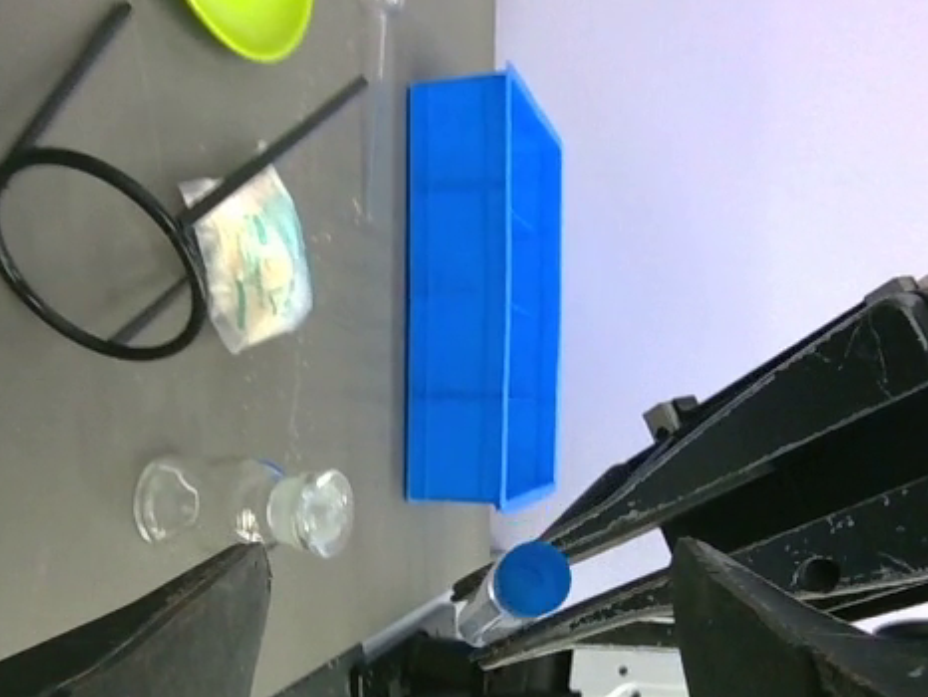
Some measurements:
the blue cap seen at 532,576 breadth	1.4 cm
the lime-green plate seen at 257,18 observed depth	40.8 cm
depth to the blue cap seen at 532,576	14.3 cm
